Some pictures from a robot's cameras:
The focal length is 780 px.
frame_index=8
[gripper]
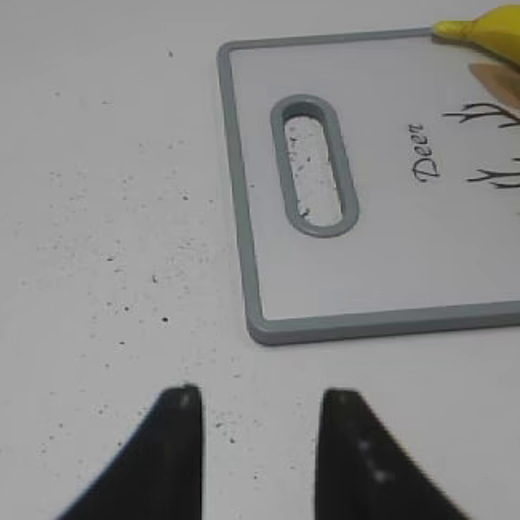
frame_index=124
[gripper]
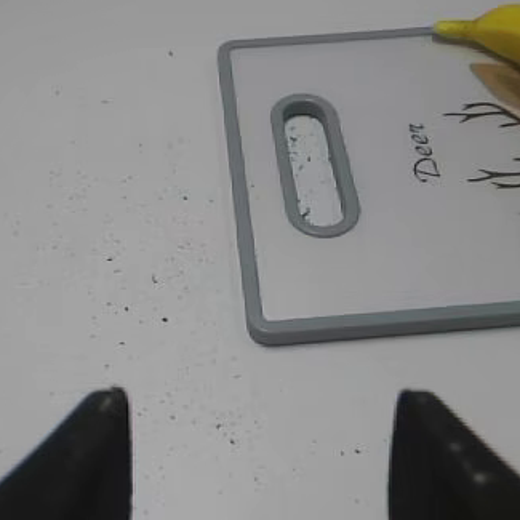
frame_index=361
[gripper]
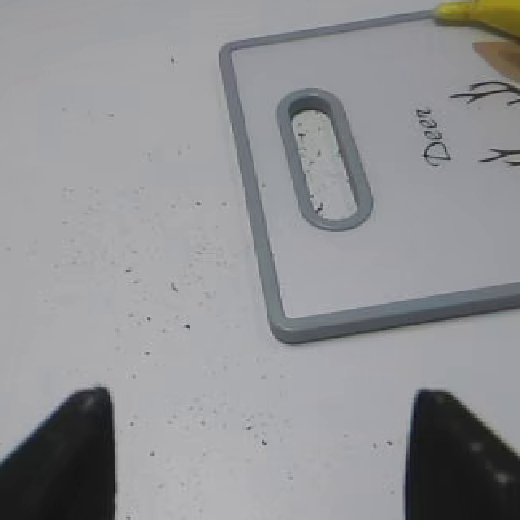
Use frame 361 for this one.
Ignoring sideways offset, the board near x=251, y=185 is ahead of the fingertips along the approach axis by 321mm.
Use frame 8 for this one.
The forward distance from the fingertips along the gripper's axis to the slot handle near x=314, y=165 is 336mm.
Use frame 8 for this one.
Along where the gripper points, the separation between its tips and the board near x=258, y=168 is 331mm.
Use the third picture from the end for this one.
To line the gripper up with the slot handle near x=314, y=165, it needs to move 36mm right.
